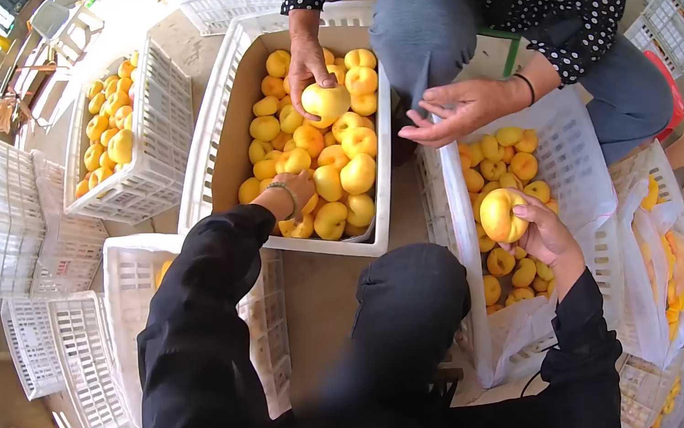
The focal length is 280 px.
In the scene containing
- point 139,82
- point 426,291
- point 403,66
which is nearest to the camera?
point 426,291

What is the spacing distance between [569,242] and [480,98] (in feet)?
0.688

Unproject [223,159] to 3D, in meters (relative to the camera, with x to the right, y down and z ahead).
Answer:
(-0.242, -0.112, 0.528)

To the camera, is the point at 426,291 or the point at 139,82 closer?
the point at 426,291

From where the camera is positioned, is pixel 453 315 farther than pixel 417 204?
No

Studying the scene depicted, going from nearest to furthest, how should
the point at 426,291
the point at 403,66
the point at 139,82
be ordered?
1. the point at 426,291
2. the point at 403,66
3. the point at 139,82

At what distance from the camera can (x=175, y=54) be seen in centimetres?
87.6

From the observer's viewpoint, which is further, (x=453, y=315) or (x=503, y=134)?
(x=503, y=134)

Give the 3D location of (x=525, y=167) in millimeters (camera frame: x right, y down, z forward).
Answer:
(451, -114, 572)

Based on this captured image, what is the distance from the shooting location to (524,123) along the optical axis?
1.804 ft

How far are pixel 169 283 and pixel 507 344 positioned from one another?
1.552ft

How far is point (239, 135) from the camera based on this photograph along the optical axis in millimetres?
585

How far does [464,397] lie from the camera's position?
58.4 centimetres

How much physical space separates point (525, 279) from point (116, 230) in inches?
50.19

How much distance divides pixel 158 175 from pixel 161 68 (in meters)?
0.369

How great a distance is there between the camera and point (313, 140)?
60.0cm

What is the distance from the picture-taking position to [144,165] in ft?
1.693

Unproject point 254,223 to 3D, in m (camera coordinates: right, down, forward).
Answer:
(-0.106, 0.011, 0.329)

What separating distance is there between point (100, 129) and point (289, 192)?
2.185ft

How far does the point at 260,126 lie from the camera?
1.989 feet

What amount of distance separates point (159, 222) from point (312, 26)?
0.748 m

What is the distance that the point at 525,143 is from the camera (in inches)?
22.22

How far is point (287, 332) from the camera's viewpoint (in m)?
0.674
